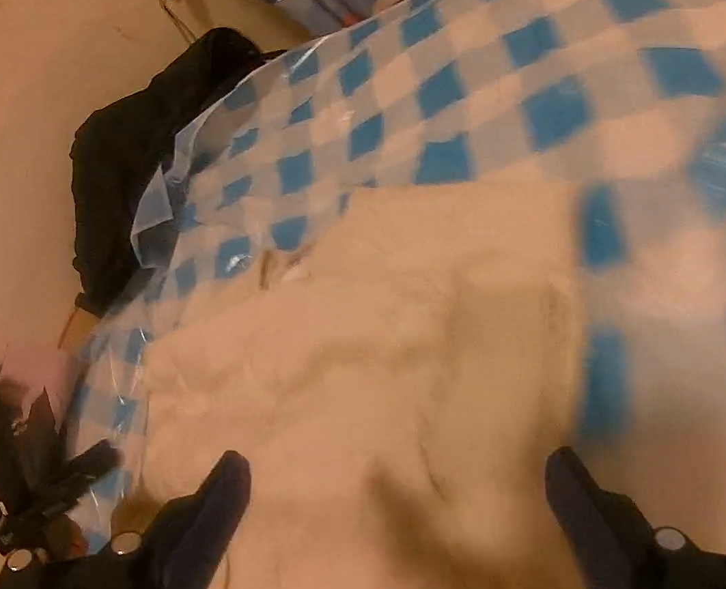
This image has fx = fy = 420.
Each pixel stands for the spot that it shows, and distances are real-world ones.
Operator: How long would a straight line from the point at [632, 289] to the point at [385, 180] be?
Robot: 28.4 cm
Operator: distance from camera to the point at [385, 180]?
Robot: 42.4 cm
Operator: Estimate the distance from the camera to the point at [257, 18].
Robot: 82.9 cm
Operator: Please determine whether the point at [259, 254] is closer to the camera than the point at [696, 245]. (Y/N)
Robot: N
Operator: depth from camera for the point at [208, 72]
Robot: 69.6 cm
